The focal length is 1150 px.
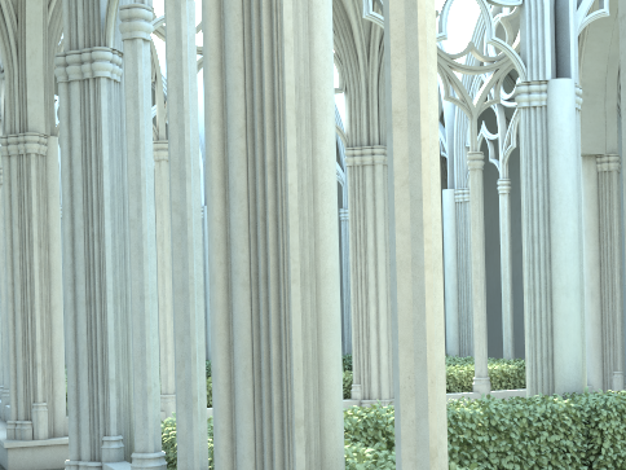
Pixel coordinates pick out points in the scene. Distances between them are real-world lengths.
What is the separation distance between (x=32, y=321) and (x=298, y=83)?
9284 mm

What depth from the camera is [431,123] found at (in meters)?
4.22

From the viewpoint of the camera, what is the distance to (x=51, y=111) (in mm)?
14584

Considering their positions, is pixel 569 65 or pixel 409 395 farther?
pixel 569 65

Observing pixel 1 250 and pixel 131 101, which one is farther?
pixel 1 250

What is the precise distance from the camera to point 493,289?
2883 cm

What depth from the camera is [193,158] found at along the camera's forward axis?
734 cm

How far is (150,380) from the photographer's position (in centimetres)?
838

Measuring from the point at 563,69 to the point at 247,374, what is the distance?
7308mm

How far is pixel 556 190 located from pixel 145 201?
4725 millimetres

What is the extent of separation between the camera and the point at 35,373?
13990 mm

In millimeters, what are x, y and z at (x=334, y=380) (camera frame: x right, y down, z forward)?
(107, 724, 5699)

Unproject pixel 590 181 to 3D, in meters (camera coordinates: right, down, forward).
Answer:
(4.20, -0.80, 17.26)

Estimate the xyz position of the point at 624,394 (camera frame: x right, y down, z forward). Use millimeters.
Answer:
(3113, 1587, 11259)

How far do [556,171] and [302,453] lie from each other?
6779 mm

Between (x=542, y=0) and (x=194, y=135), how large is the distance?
18.1 feet

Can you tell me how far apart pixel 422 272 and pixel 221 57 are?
2047mm

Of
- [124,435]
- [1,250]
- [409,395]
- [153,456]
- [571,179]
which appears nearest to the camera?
[409,395]

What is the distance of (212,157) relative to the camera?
566 centimetres

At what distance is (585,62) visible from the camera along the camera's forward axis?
17.1 meters

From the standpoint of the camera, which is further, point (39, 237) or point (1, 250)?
point (1, 250)

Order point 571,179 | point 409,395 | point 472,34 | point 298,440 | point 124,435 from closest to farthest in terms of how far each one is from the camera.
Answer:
point 409,395 < point 298,440 < point 124,435 < point 571,179 < point 472,34

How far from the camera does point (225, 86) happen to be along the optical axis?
569 centimetres
